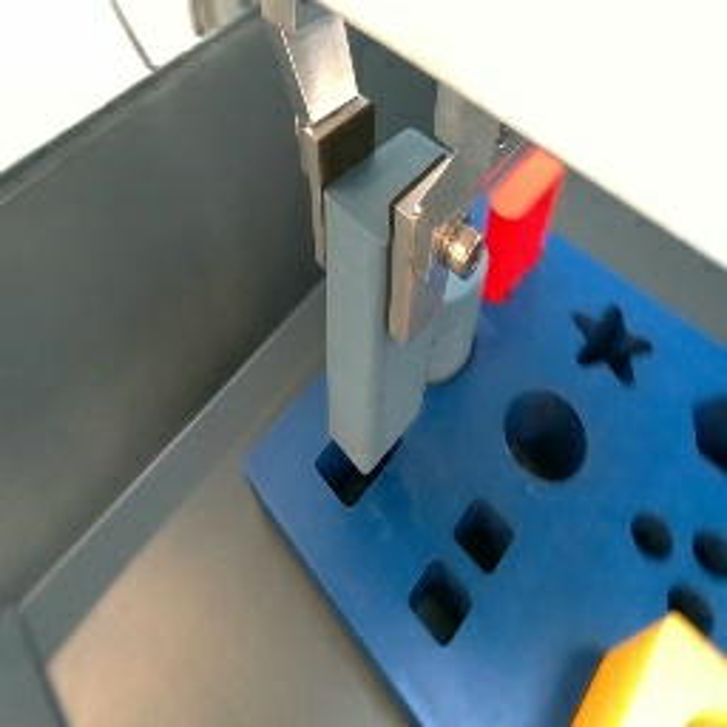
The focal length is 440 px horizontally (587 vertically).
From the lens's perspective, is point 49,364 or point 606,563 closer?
point 606,563

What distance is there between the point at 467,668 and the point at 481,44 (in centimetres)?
18.2

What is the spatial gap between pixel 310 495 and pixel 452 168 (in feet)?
0.508

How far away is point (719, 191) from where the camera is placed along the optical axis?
0.058 metres

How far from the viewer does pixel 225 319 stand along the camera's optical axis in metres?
0.309

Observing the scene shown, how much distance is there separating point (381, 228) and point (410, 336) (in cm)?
3.0

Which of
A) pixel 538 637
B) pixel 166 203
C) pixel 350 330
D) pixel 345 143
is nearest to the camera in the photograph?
pixel 345 143

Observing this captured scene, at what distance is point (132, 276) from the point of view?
256mm

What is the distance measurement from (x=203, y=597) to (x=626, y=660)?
211 mm

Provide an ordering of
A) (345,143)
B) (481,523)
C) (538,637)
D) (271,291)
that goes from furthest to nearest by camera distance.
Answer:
(271,291), (481,523), (538,637), (345,143)

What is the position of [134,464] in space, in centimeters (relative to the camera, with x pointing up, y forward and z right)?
(-4.9, 28.8, -14.4)

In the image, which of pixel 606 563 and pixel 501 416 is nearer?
pixel 606 563

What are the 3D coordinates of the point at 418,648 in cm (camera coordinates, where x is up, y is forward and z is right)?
(-9.4, 19.3, 2.8)

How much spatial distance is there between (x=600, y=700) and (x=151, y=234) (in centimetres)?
27.5

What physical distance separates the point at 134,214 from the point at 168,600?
16.8 centimetres

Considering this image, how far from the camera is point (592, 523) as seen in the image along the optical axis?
212 mm

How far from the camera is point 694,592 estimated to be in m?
0.197

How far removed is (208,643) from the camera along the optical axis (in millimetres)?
244

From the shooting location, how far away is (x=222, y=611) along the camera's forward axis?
0.251 meters

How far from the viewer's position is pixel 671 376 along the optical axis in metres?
0.245

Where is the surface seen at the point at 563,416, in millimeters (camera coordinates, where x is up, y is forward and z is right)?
(-22, 249, 117)

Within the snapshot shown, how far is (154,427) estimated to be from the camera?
0.292 meters

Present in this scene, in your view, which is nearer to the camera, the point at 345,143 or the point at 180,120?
the point at 345,143
